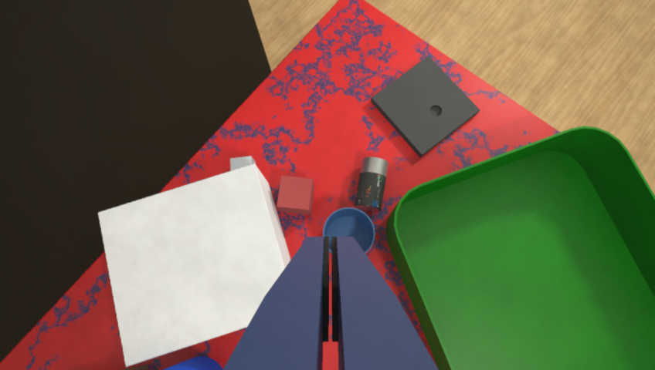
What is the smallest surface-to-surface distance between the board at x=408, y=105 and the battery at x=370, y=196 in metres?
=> 0.042m
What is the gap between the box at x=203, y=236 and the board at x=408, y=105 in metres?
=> 0.175m
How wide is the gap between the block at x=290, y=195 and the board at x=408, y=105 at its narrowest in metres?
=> 0.130m
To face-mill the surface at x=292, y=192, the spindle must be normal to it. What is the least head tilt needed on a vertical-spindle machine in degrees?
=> 0°
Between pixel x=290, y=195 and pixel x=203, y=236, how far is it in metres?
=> 0.111m
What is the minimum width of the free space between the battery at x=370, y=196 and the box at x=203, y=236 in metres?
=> 0.094m
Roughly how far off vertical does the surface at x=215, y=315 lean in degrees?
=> 90°
